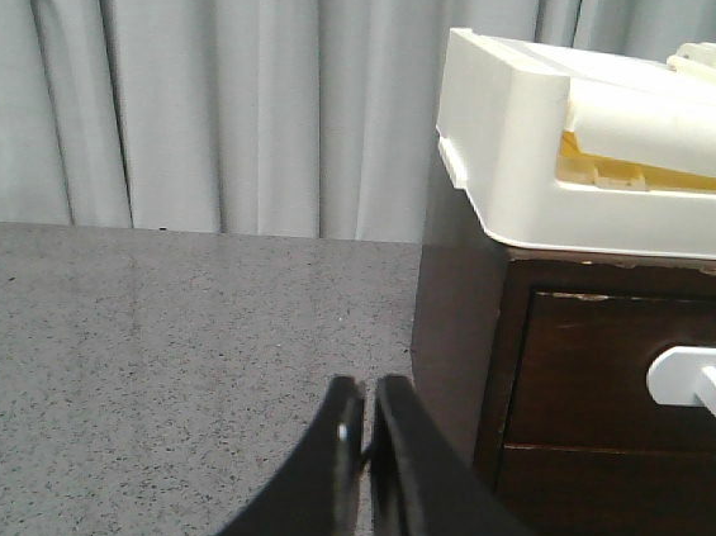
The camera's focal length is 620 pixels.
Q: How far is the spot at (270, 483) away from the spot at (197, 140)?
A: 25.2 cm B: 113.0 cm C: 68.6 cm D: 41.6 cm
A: C: 68.6 cm
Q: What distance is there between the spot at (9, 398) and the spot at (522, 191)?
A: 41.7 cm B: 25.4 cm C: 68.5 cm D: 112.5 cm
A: A: 41.7 cm
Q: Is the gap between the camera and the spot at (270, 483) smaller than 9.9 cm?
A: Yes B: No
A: A: Yes
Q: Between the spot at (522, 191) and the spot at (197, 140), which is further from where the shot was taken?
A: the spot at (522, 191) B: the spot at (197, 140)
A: B: the spot at (197, 140)
